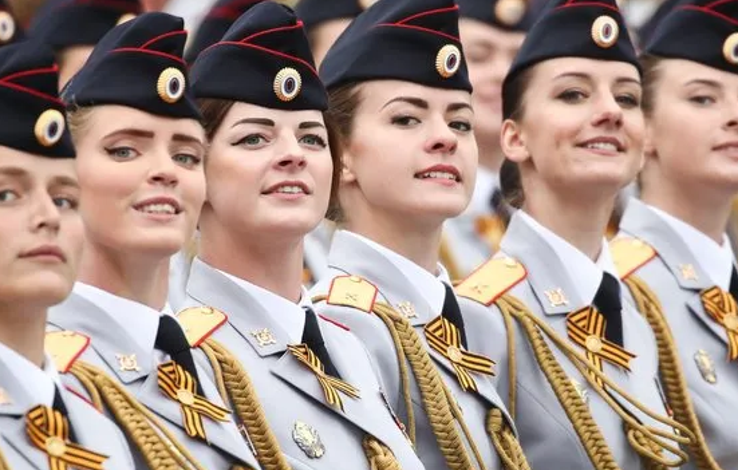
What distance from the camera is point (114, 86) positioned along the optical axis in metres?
11.2

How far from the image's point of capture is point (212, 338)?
11.7 meters

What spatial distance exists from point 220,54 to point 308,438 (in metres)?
1.05

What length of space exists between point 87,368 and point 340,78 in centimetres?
224

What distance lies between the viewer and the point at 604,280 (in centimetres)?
1378

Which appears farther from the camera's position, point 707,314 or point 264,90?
point 707,314

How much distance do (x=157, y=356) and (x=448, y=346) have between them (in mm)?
1756

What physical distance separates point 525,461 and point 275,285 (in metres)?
1.07

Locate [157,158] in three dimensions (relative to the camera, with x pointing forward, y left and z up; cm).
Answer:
(1111, 49, 18)

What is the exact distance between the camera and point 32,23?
56.8ft

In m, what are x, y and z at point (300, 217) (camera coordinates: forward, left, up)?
(11.78, 0.17, 0.04)

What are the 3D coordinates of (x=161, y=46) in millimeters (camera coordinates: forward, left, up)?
(11371, 492, 447)

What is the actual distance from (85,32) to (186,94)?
4.76 meters

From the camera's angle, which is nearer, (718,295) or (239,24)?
(239,24)

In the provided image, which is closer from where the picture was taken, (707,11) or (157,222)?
(157,222)

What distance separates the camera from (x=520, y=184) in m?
14.2

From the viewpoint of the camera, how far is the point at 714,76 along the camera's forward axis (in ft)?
49.2

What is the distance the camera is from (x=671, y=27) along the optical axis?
1523 centimetres

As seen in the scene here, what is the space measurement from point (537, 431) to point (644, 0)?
49.0 ft

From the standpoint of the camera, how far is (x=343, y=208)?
13.1m

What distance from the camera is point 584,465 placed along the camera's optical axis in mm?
13027
